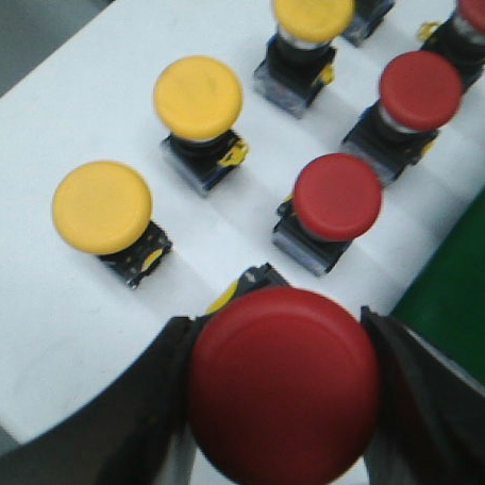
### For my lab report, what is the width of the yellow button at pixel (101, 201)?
about 0.038m

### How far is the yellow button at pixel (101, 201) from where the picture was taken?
about 0.207m

